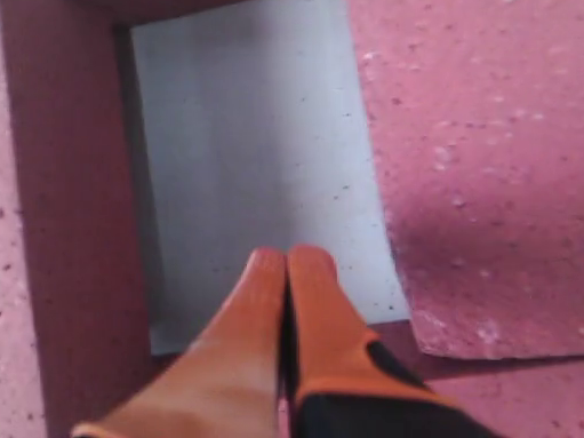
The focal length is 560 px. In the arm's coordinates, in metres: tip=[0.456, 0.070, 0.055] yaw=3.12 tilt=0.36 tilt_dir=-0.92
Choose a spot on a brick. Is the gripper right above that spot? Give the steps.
Brick: at (505, 14)
Going straight down, the gripper lands at: (335, 218)
Offset right in the picture ~ 0.046 m
Offset up in the picture ~ 0.062 m
Picture right, in the arm's axes = (cos(yaw), sin(yaw)) = (cos(3.12), sin(3.12)) = (-1.000, 0.022)
Picture up, in the arm's axes = (-sin(yaw), cos(yaw)) = (-0.022, -1.000)
Move = offset right * picture right + offset up * picture up = 0.046 * (-1.000, 0.022) + 0.062 * (-0.022, -1.000) = (-0.047, -0.061) m
New position = tip + move = (0.456, 0.070) + (-0.047, -0.061) = (0.409, 0.009) m
Length of the move = sqrt((-0.047)**2 + (-0.061)**2) = 0.077 m
Lined up (within 0.02 m)? 0.077 >= 0.02, so no
